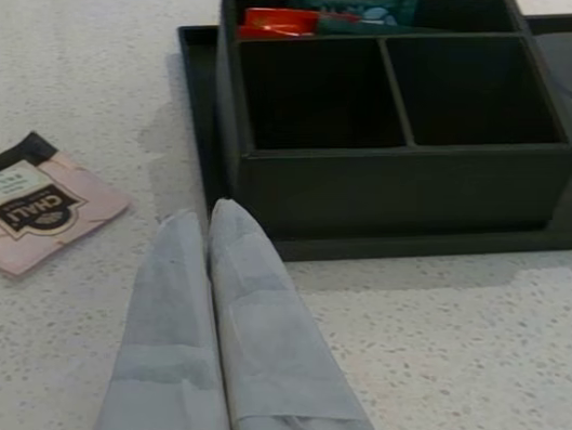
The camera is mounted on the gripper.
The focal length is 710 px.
In the actual world, the spot at pixel column 518, row 398 is how far from the sachet seen at column 24, row 202? Answer in inches. Number only. 10.5
what's the real distance the spot at pixel column 557, row 368 to the spot at pixel column 443, row 18
Answer in inches. Number only. 7.7
Distance of the sachet seen at column 24, row 202 from the lens? Answer in inches. Number only. 15.0
What's the camera's distance to the spot at pixel column 331, row 322? Answer in inches. Number only. 13.8
what depth is the spot at pixel column 367, row 176 at
Answer in inches. Number only. 13.4
I'd like the distance from the camera to the spot at pixel column 224, row 131. Answer in inches. Number only. 15.3
Which is the more faraway one, the spot at pixel column 397, row 393 or the spot at pixel column 443, row 18? spot at pixel column 443, row 18
